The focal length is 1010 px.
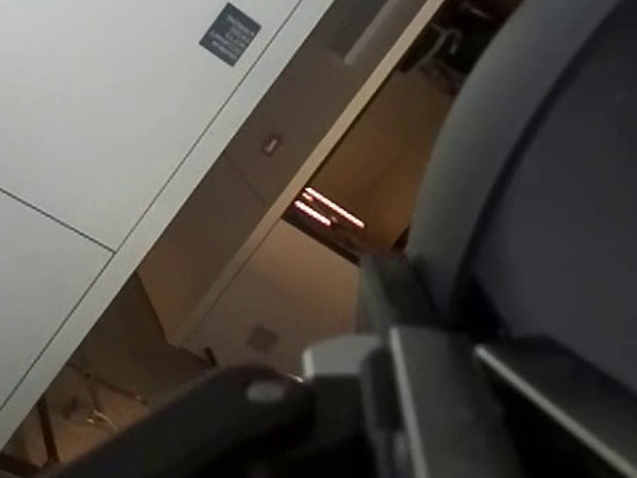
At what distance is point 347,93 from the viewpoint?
5945 mm

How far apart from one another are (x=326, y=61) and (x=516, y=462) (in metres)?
6.149

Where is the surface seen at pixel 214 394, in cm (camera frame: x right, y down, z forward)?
(-1.2, 1.8, 11.6)

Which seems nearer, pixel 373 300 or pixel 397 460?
pixel 397 460

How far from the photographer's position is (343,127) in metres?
5.952

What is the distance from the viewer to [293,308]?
20.889 feet

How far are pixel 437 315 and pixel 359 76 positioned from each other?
586.8 centimetres

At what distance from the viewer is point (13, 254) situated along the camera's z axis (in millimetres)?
3342

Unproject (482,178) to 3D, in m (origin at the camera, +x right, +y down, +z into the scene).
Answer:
(0.023, -0.009, 0.146)

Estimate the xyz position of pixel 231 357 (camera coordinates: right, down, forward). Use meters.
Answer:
(-0.546, 0.730, 6.322)

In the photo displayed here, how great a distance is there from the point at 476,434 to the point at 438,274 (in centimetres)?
5.2

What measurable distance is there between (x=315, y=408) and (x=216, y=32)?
10.728 feet

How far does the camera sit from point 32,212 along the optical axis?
3301 millimetres

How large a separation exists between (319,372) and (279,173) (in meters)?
5.953

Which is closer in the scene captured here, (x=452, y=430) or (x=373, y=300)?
(x=452, y=430)

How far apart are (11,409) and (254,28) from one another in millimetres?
1590

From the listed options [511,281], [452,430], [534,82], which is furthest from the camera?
[511,281]

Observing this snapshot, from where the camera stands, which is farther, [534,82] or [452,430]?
[534,82]

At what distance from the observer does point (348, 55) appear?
604.6cm

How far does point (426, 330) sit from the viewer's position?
0.138m

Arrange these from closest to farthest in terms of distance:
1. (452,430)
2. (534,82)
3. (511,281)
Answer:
(452,430) < (534,82) < (511,281)

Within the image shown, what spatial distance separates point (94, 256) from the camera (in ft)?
11.359

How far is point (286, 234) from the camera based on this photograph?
6157mm
